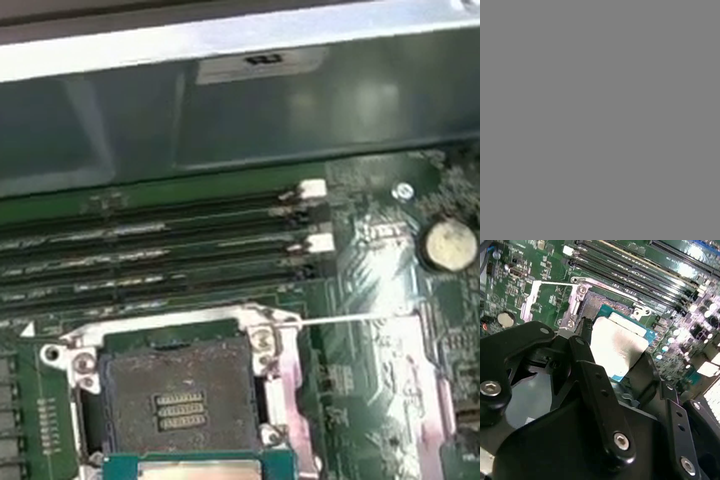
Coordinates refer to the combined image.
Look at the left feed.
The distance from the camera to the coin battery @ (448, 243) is 27.1 centimeters.
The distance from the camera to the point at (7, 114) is 17.1 centimeters.
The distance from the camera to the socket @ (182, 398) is 25.4 centimeters.
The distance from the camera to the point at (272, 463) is 15.7 centimeters.
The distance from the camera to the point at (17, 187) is 25.3 centimeters.
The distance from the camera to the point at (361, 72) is 17.8 centimeters.
